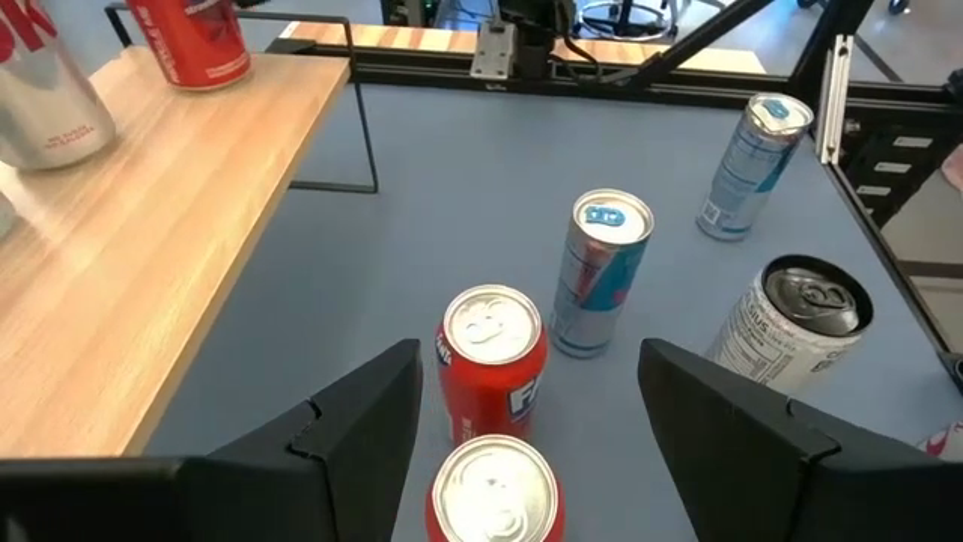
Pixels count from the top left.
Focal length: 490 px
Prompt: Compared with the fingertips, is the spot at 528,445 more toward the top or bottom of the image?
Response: Bottom

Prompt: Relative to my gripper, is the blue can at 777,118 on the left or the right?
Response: Right

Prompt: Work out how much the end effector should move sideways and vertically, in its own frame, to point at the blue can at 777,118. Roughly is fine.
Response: Right: 24 centimetres; up: 4 centimetres

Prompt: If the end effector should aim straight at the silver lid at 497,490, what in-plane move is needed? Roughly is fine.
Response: Left: 1 centimetre; down: 10 centimetres

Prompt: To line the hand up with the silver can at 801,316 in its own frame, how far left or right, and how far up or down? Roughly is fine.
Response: Right: 15 centimetres; down: 5 centimetres

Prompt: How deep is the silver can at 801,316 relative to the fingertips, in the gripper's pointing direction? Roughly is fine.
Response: Around 12 centimetres

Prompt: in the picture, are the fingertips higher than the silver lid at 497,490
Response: Yes

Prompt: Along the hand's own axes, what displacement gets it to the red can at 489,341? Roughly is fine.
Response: Left: 1 centimetre; down: 7 centimetres; forward: 14 centimetres

